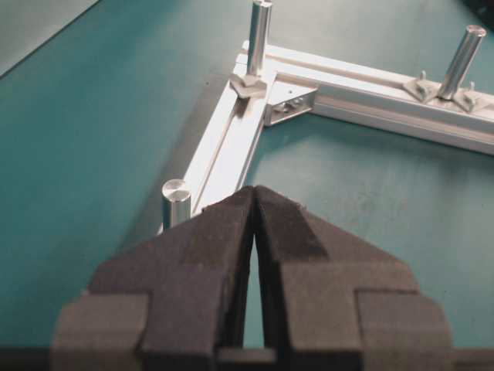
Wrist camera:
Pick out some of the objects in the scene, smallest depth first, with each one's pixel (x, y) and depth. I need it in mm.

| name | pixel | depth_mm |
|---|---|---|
| silver metal rod | [176, 196] | 188 |
| silver metal rod | [261, 11] | 314 |
| silver metal rod | [459, 66] | 324 |
| aluminum profile frame | [371, 97] | 349 |

